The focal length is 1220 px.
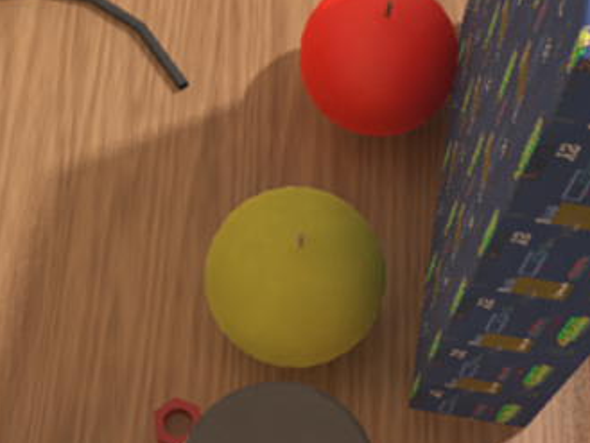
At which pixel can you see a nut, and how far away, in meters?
(169, 411), 0.512 meters

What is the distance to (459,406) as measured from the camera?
0.509m

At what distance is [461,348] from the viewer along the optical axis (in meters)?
0.443

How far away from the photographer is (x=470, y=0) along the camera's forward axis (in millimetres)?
572

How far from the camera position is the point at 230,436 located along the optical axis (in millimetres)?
385

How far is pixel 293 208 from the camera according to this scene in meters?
0.488

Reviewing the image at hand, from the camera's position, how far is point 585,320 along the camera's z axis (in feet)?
1.302

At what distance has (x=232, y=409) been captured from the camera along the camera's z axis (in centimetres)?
38.9
